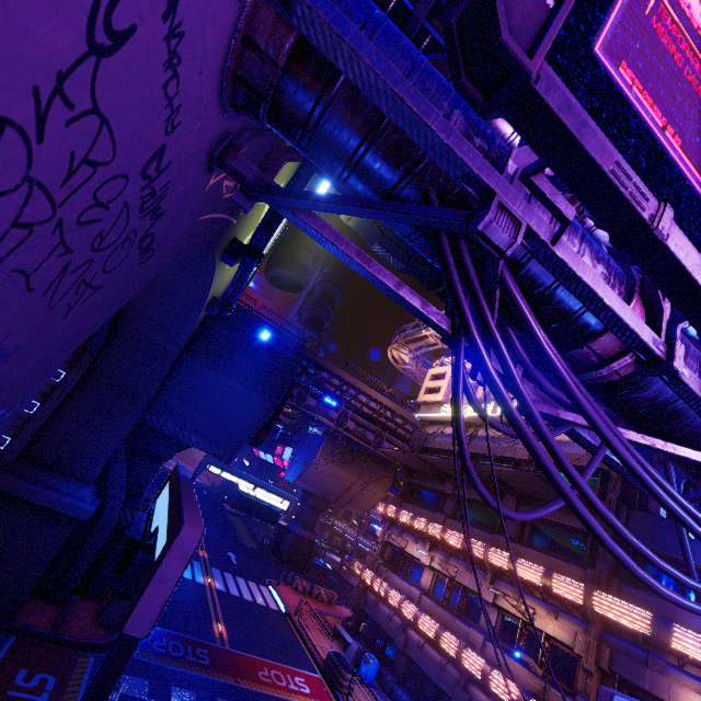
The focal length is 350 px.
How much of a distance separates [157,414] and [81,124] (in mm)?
18176

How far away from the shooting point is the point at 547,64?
6.61 feet

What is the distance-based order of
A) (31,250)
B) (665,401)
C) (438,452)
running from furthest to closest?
(438,452) → (665,401) → (31,250)

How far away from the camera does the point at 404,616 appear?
2122 cm

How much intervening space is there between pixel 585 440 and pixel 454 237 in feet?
15.4

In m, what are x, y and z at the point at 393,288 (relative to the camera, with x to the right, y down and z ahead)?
(0.57, -0.82, 4.62)

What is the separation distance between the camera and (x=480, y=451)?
24000mm

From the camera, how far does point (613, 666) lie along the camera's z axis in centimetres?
1309

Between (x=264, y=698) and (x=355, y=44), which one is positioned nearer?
(x=355, y=44)

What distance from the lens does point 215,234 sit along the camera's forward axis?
661cm

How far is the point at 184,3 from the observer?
1.96 meters

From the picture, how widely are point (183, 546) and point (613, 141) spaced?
16.8 ft

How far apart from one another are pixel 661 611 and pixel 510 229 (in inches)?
710

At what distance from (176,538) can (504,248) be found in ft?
13.8

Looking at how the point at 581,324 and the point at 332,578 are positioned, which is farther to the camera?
the point at 332,578

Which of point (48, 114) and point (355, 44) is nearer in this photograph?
point (48, 114)

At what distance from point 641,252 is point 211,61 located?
3469mm

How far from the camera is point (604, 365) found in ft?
13.7

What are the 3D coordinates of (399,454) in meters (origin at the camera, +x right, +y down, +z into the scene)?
(3.51, 7.45, 25.23)

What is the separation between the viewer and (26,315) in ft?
7.97

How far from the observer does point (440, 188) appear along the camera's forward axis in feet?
10.9

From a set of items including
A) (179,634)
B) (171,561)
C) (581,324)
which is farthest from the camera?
(179,634)

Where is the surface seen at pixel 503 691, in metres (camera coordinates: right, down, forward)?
(6.43, 14.35, 14.74)
